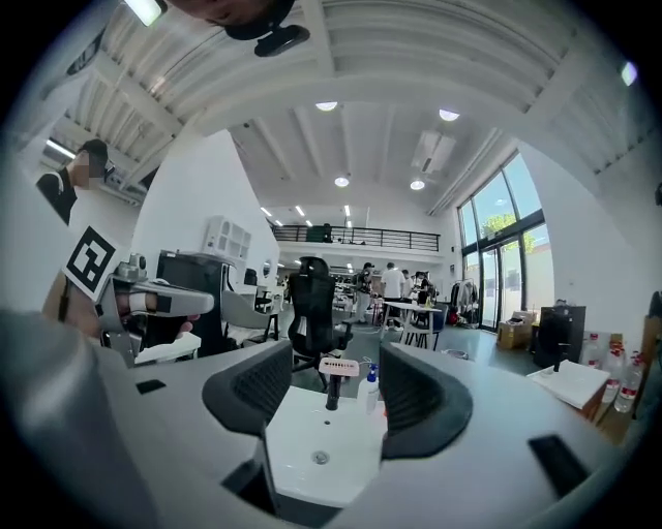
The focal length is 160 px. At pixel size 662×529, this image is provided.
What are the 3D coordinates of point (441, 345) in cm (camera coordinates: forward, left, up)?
(256.7, -219.3, -159.7)

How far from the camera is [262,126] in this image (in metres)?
4.039

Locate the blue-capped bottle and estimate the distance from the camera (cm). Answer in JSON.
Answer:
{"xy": [371, 389], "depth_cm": 40.7}

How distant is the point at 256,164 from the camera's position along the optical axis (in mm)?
5848

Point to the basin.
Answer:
(309, 443)

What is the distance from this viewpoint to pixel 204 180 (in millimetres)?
2057

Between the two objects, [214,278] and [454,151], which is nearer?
[214,278]

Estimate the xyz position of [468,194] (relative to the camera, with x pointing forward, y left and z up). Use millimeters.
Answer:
(4332, -4955, 2603)

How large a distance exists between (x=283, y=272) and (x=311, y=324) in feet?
19.286

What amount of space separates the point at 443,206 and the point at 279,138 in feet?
23.041

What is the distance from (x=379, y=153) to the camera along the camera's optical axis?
4889 mm

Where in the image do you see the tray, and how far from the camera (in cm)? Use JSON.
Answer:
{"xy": [338, 367], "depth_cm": 44.2}

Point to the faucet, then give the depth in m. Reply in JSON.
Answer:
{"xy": [332, 398], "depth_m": 0.443}

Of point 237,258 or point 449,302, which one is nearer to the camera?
point 237,258

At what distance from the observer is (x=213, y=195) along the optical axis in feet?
7.690

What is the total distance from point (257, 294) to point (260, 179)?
19.920ft

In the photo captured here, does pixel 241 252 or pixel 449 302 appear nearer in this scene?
pixel 241 252

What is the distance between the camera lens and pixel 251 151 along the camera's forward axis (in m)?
5.140

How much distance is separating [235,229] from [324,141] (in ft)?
15.172

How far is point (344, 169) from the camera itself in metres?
6.106

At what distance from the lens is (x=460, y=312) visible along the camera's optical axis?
166.95 inches
